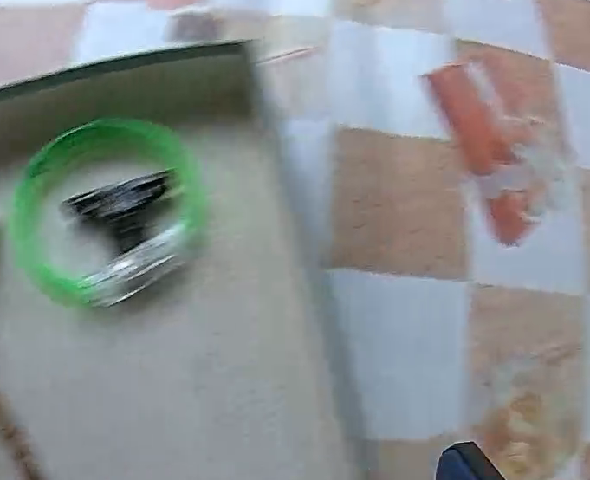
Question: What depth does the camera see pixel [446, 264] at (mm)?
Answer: About 221 mm from the camera.

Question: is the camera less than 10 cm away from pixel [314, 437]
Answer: No.

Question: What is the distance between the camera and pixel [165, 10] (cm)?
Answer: The camera is 25.0 cm from pixel [165, 10].

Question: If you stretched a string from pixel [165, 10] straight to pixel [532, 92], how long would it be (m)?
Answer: Straight line: 0.194 m.

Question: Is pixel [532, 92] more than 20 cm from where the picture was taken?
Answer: Yes.

